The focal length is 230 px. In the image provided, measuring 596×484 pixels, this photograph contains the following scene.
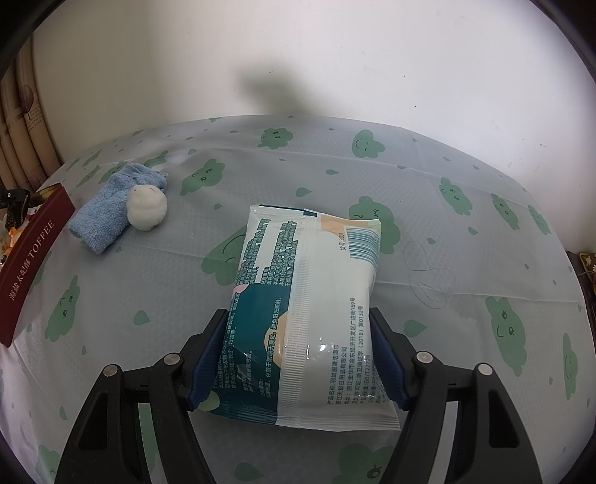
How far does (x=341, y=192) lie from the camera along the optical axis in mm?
206

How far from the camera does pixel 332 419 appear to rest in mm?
76

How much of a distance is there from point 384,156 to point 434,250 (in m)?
0.152

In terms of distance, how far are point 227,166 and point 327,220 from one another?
156mm

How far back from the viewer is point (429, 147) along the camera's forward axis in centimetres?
27.3

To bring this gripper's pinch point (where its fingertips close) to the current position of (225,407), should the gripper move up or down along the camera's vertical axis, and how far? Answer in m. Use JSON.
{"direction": "down", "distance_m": 0.029}

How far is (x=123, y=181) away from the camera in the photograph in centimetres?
18.3

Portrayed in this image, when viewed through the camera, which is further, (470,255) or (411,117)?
(411,117)

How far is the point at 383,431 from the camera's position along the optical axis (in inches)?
3.35

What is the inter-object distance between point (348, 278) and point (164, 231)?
0.158 metres

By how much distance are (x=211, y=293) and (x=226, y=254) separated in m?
0.033

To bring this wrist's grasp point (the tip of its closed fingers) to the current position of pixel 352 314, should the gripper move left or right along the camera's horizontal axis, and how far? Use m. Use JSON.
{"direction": "right", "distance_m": 0.024}

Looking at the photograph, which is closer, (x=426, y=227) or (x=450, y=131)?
(x=426, y=227)

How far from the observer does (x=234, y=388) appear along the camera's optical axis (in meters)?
0.082

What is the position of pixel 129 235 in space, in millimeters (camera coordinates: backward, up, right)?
(-174, 17, -156)

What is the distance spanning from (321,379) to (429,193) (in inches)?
8.59

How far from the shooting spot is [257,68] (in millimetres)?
272

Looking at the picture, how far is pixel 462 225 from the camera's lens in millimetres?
182

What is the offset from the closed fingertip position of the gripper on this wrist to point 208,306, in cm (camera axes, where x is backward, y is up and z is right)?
(-0.3, 0.4, -5.6)

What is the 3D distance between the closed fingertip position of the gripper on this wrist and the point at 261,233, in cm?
5.3

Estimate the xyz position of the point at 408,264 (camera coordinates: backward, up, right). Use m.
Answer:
(-0.152, -0.008, 0.080)

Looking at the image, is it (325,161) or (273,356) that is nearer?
(273,356)

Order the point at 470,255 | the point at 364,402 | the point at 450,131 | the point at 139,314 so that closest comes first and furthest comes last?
the point at 364,402, the point at 139,314, the point at 470,255, the point at 450,131

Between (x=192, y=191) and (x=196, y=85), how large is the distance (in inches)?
10.46

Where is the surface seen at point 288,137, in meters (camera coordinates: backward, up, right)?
(-0.286, 0.157, -0.012)

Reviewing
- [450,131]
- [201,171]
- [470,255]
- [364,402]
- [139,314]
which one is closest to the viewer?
[364,402]

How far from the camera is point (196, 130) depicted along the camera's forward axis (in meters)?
0.326
